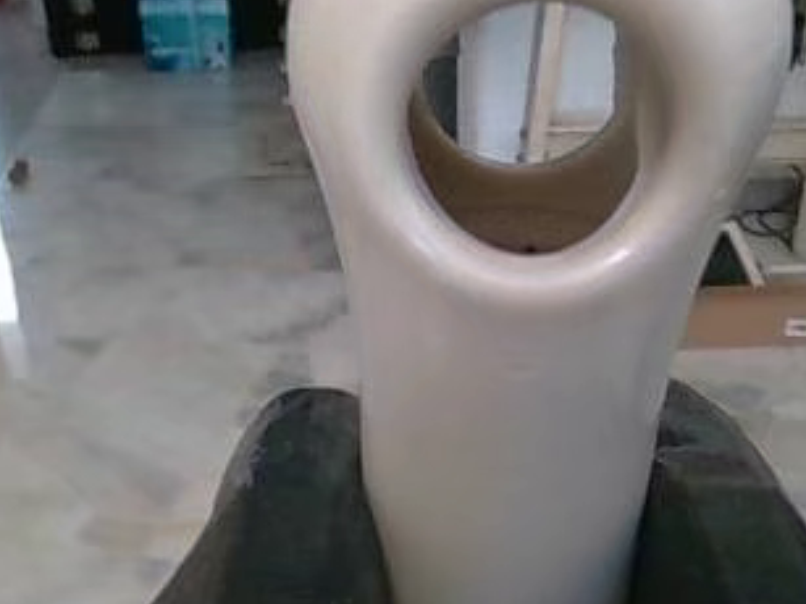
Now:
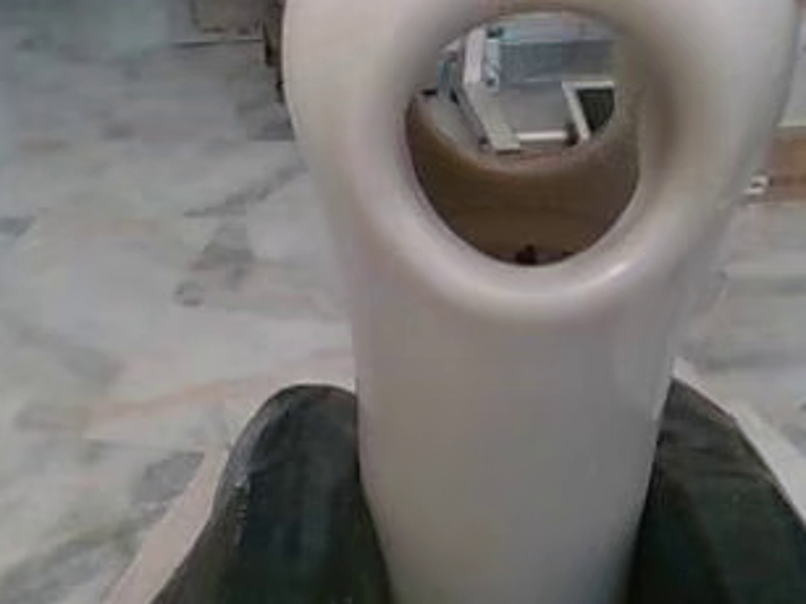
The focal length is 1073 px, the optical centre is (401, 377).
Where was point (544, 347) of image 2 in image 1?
moved
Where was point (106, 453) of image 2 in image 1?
[166, 571]
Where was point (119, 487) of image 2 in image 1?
out of view
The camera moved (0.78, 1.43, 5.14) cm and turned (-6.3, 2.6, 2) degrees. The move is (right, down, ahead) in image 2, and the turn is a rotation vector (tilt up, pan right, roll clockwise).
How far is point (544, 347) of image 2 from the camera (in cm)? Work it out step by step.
Same point in image 1: it moved, so can't triangulate
Depth ≈ 6.2 cm
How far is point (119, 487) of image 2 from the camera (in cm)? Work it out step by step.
Same point in image 1: out of view, so can't triangulate
Depth ≈ 121.5 cm
